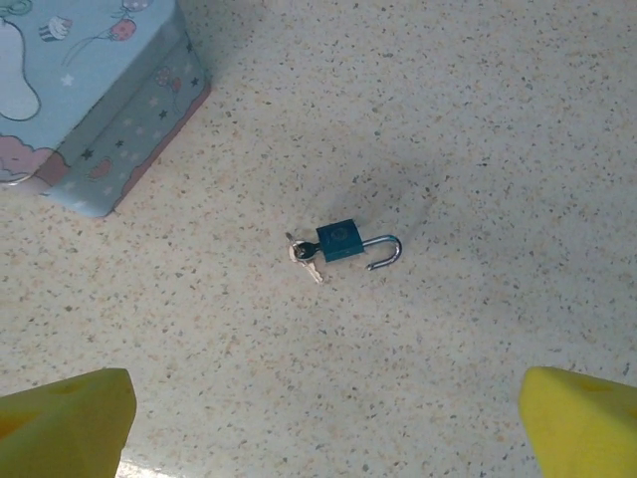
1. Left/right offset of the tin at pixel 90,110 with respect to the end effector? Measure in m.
0.113 m to the left.
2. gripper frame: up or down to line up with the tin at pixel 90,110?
Up.
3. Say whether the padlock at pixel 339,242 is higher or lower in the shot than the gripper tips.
Higher.
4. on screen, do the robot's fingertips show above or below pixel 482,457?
Above.
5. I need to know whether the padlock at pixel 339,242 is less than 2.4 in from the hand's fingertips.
No.
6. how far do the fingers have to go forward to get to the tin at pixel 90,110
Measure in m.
0.126 m.
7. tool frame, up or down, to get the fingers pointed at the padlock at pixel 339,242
Down.
